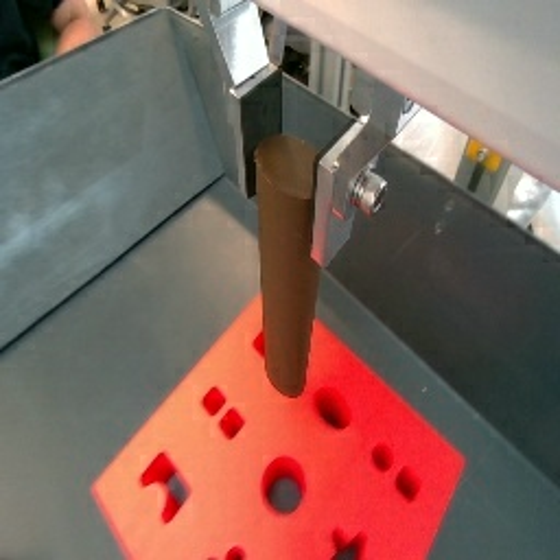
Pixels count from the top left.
(1) What is the depth value of point x=427, y=366? Round it. Use a full sentence.
Solution: As far as I can tell, point x=427, y=366 is 0.39 m from the camera.
(2) What's the camera's distance to point x=296, y=493? Round it. Use a full sentence.
Solution: The range from the camera to point x=296, y=493 is 0.32 m.
(3) Please give distance of point x=232, y=488 from point x=456, y=184. Round it. Use a full sentence.
Solution: The straight-line distance between point x=232, y=488 and point x=456, y=184 is 0.28 m.
